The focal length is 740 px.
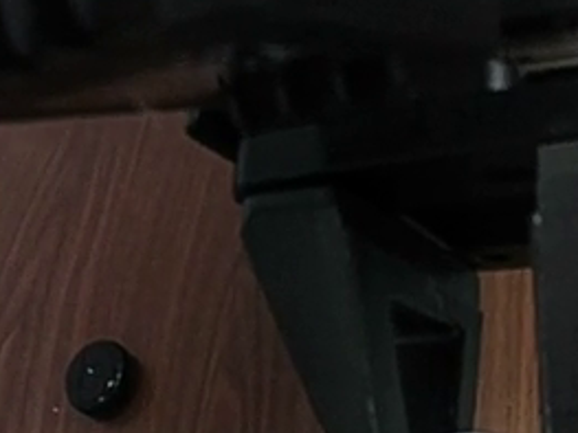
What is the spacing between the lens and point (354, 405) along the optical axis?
109 mm

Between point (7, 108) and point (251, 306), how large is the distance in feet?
1.331

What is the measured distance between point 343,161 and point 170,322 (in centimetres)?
37.9

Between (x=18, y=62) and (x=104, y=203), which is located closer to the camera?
(x=18, y=62)

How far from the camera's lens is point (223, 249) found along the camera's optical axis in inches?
19.26

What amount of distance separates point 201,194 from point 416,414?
40.3cm

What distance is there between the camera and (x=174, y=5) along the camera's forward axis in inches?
1.51

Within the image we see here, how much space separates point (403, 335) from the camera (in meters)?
0.135

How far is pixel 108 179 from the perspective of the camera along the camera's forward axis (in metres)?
0.576

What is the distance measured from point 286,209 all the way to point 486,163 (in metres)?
0.031

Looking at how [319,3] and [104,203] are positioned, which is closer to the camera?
[319,3]

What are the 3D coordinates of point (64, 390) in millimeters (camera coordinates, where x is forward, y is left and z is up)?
(474, 152, -113)

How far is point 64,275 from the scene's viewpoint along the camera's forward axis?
0.535 metres

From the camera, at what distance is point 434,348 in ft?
0.469

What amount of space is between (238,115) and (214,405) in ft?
1.077

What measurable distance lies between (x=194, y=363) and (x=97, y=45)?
0.419 metres

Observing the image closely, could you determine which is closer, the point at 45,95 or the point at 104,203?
the point at 45,95

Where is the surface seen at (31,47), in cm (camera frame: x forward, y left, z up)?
(4.0, 1.5, 1.0)

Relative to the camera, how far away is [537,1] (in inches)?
3.90

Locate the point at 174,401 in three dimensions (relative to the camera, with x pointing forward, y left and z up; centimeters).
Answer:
(43.5, 7.1, -11.0)

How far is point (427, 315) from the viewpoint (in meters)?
0.129
